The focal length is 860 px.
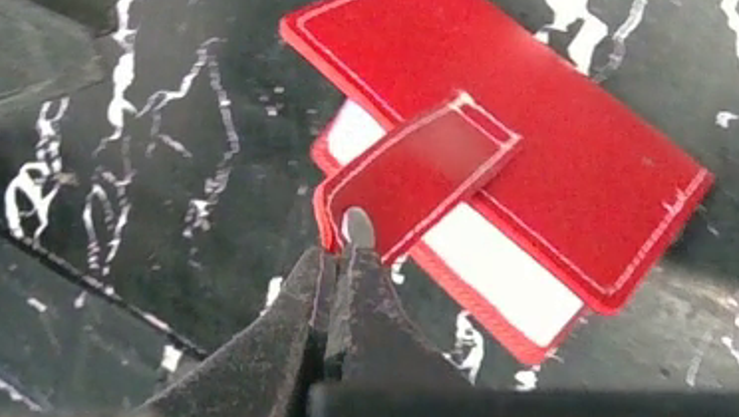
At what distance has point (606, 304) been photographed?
18.5 cm

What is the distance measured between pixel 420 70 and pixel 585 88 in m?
0.057

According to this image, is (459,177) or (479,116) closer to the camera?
(459,177)

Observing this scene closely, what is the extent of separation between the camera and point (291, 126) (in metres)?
0.310

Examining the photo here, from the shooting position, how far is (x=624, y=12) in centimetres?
24.9

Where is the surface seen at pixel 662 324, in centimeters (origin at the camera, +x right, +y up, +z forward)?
(8.7, -3.4, 25.7)

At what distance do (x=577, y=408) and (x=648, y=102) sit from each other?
0.760 ft

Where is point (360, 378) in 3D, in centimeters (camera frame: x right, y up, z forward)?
(-0.1, -1.7, 8.8)

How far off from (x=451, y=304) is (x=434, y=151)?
4.65 inches

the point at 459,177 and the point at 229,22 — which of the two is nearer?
the point at 459,177

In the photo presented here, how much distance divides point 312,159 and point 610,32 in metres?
0.112

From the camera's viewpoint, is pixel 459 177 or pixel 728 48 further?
pixel 728 48

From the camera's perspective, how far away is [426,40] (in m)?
0.227

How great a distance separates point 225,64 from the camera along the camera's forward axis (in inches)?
12.62

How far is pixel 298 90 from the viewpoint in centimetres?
30.7

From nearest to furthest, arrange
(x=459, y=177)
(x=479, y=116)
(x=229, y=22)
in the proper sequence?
(x=459, y=177) < (x=479, y=116) < (x=229, y=22)

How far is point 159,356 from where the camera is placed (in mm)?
359

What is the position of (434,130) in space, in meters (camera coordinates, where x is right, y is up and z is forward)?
(0.014, 0.017, 0.186)

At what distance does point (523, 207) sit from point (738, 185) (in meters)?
0.086

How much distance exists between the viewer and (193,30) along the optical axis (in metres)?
0.326

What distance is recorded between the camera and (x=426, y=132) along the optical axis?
184mm

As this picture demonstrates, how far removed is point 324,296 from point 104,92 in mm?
259

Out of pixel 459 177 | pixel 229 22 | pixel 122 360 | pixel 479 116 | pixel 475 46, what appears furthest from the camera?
pixel 122 360
